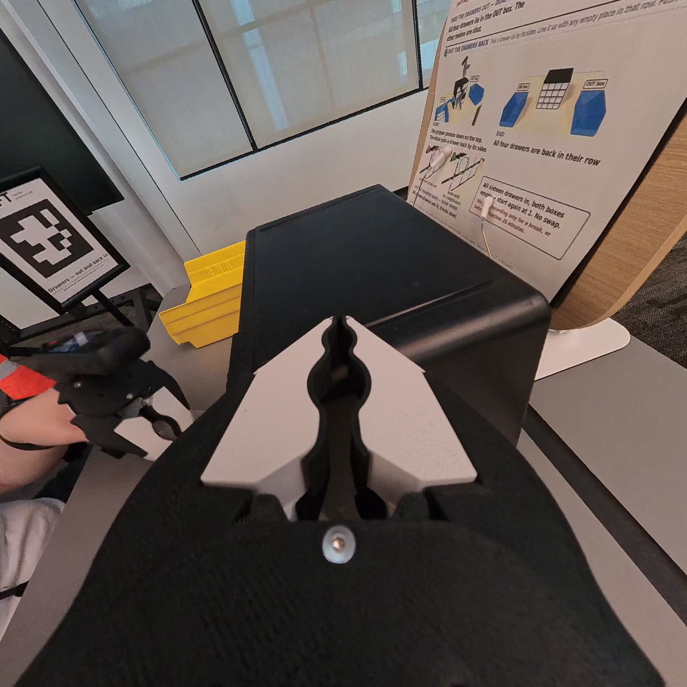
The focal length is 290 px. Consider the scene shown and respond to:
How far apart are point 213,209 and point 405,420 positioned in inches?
122.48

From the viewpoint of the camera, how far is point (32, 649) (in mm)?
277

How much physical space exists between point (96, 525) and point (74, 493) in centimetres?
8.2

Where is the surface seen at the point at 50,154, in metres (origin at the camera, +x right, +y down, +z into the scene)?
(-1.140, -0.738, 1.122)

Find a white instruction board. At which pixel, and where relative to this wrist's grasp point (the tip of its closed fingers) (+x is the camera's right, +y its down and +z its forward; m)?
[539, 130], offset (0.153, -0.152, 0.070)

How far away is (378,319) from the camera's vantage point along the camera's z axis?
0.505ft

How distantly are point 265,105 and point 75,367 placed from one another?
2.917 meters

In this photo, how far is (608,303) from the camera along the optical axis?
190 millimetres

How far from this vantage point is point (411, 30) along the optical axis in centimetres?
228.6

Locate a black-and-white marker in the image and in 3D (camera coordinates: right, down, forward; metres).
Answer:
(48, 238), at (-0.802, -0.286, 0.783)

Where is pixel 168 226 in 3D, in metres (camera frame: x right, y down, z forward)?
(-1.511, -1.010, 2.492)

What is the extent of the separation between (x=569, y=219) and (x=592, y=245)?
0.027 meters

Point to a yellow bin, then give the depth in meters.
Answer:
(208, 297), 0.502 meters

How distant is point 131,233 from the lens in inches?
94.87

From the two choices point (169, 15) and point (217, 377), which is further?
point (169, 15)

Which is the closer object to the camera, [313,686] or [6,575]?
[313,686]

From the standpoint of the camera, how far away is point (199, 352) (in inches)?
22.26

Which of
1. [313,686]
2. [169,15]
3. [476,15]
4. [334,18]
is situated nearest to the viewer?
[313,686]

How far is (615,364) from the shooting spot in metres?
0.324

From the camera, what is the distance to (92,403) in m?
0.273
